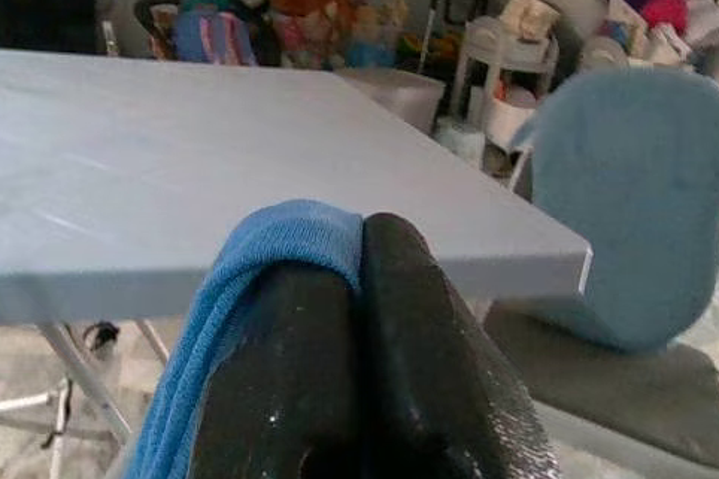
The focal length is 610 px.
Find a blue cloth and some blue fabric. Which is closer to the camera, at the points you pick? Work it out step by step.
Blue cloth: at (306, 232), depth ≈ 8.1 cm
Blue fabric: at (637, 146), depth ≈ 91.8 cm
Comparison: 8.1 < 91.8
Closer: blue cloth
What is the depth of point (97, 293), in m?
0.373
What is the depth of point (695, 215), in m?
0.872
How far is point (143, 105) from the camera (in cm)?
79.1
